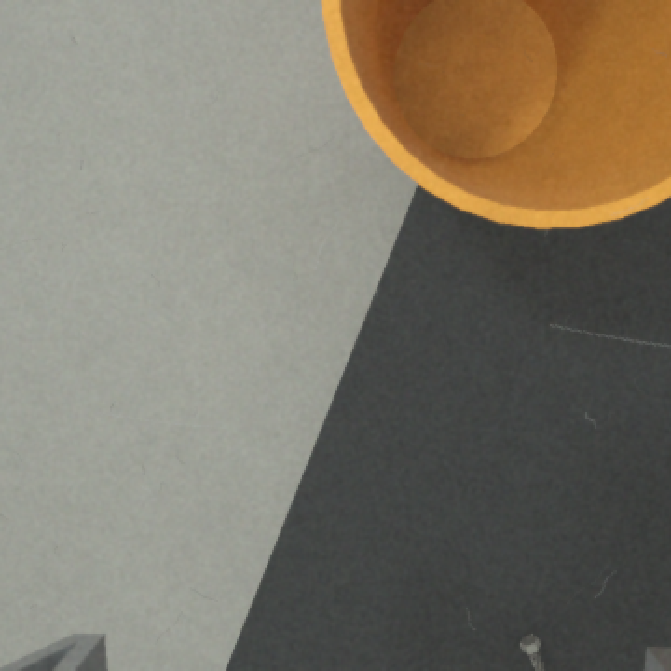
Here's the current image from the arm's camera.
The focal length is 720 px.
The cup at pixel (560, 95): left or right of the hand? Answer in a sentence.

The lateral correction needed for the cup at pixel (560, 95) is to the right.

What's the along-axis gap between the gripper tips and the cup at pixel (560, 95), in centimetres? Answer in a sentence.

Ignoring sideways offset, the cup at pixel (560, 95) is ahead of the fingertips along the gripper's axis by 14.4 centimetres.

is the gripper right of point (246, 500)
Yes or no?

yes

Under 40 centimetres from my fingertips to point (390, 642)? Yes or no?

yes

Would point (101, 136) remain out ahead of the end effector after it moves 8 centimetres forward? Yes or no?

yes

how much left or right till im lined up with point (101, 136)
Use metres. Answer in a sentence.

The horizontal offset in the image from the tool tip to point (101, 136) is 0.090 metres to the left.

